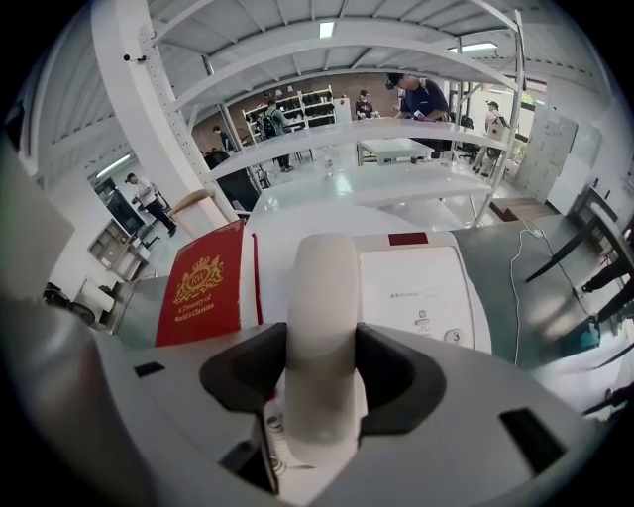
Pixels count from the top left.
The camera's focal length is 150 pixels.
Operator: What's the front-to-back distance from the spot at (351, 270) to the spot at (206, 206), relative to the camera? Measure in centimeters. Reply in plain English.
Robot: About 62.4 centimetres.
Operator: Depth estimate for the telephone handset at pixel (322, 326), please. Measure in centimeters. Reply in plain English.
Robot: Somewhere near 8.6 centimetres.
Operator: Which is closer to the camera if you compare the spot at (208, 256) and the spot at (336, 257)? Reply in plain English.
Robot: Looks like the spot at (336, 257).
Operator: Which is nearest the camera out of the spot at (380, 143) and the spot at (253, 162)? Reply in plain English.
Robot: The spot at (253, 162) is in front.
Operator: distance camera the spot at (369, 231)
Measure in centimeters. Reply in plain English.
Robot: Close to 23.9 centimetres.
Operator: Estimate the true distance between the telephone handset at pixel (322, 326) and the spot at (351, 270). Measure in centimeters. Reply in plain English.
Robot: approx 4.1 centimetres
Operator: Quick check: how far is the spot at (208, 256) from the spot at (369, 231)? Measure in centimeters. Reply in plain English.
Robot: Somewhere around 26.4 centimetres.
